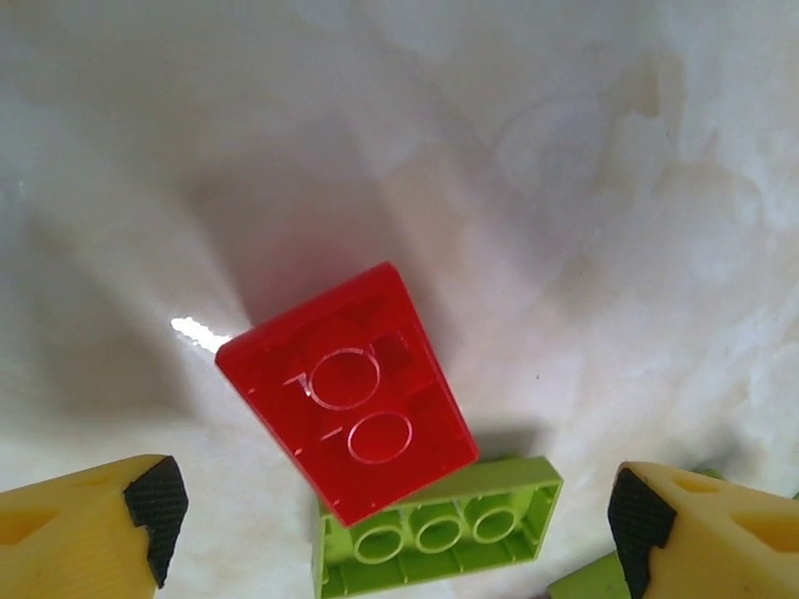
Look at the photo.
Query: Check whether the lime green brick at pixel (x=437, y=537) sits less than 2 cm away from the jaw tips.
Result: No
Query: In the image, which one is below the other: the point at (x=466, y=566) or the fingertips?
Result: The point at (x=466, y=566)
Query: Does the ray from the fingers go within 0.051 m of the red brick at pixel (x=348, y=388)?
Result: Yes
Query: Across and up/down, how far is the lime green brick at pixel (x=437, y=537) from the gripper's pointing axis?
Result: Right: 1.1 cm / down: 4.1 cm
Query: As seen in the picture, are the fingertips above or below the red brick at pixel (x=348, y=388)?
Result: Below
